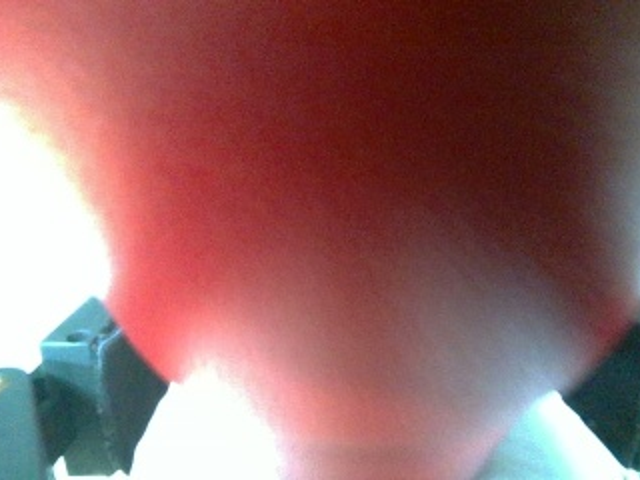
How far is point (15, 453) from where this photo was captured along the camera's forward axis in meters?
0.050

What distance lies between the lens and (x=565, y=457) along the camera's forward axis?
0.121 m

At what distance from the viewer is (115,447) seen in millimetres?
71

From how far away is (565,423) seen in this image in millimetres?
125
